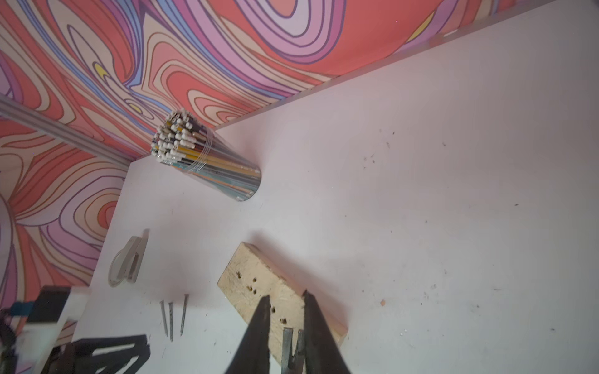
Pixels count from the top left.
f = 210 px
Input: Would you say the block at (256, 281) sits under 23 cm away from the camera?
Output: no
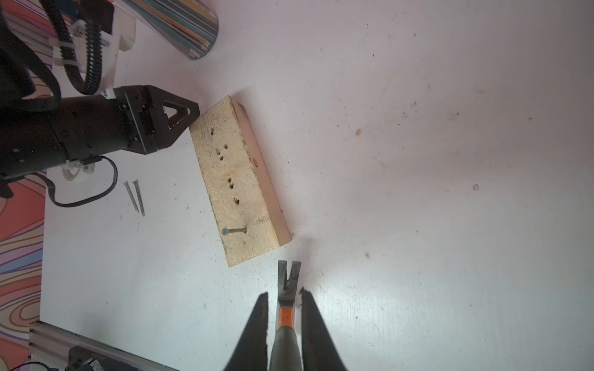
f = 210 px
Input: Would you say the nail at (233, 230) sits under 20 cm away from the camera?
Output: no
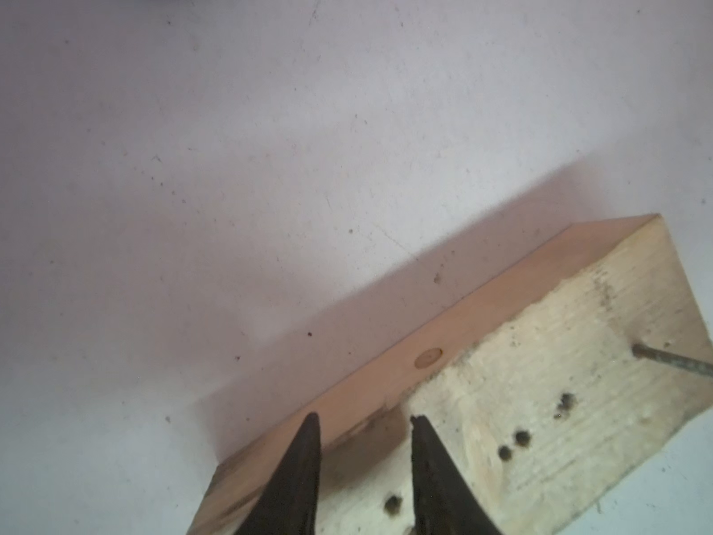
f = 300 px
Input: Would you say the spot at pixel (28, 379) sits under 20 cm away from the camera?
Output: yes
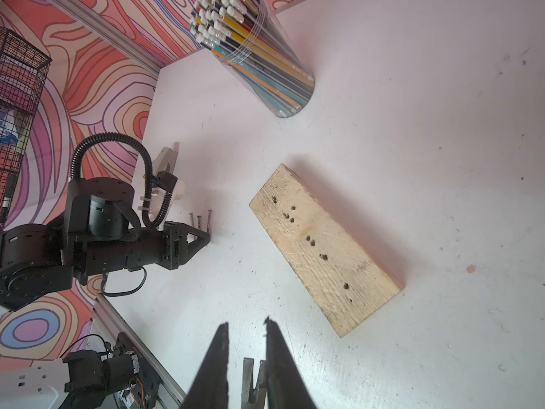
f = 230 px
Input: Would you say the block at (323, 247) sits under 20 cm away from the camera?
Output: no
